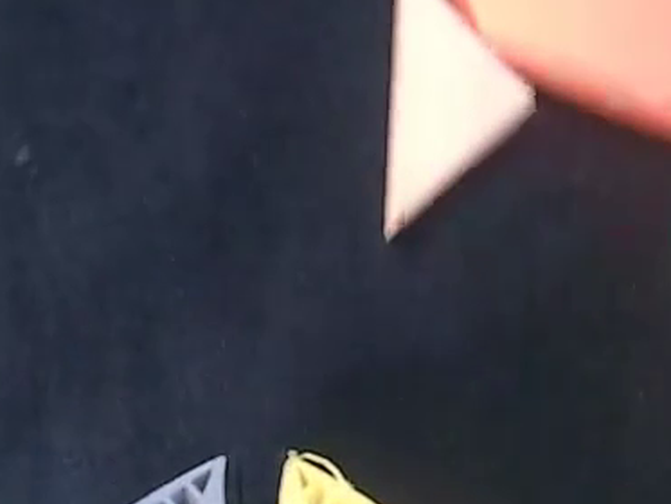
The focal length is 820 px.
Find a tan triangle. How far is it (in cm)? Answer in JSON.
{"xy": [456, 98], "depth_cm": 14.4}
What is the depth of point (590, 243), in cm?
14.7
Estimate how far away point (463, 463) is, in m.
0.15
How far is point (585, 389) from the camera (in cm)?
14.7
